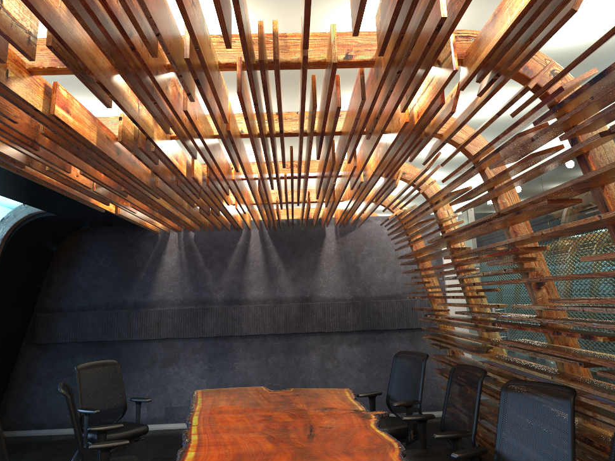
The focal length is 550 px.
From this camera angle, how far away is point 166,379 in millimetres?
8911

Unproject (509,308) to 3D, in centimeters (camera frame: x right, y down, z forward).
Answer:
(256, 97, 724)

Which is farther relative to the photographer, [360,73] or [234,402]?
[234,402]

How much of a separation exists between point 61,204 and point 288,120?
381cm

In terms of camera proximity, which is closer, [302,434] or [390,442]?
[390,442]

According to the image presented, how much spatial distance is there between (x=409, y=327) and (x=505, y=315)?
4558 mm

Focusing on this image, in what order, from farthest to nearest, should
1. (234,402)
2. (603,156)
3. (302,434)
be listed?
(234,402) > (302,434) > (603,156)

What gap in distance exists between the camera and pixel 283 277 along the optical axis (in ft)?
29.9

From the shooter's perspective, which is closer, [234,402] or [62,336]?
[234,402]

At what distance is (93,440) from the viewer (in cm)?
595

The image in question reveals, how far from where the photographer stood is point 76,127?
3.49 m

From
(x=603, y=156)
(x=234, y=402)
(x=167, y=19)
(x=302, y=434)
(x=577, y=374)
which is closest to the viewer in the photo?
(x=167, y=19)

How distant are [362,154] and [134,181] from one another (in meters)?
2.10

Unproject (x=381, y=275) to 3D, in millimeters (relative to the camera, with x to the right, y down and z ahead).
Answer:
(1192, 711, 9168)

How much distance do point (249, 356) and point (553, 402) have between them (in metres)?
5.83

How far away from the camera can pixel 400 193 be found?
5.99 m

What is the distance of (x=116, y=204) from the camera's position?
6316mm

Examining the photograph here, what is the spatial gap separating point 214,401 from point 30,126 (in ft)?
11.8

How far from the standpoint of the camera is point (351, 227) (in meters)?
9.24

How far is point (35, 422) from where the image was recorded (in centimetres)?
880

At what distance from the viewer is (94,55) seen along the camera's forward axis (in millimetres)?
2606

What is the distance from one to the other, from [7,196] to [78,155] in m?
2.68

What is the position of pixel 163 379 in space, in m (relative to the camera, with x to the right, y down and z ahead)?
(-2.20, 2.25, 8.91)
